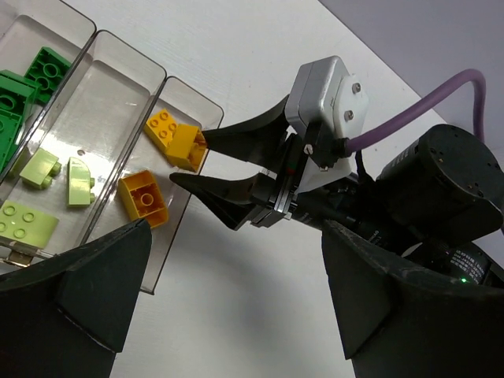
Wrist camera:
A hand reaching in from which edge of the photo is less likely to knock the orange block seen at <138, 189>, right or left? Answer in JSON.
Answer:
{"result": "right"}
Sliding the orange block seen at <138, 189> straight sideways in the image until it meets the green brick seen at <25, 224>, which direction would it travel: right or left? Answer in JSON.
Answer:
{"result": "left"}
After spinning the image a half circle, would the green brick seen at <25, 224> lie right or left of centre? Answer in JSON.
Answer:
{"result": "right"}
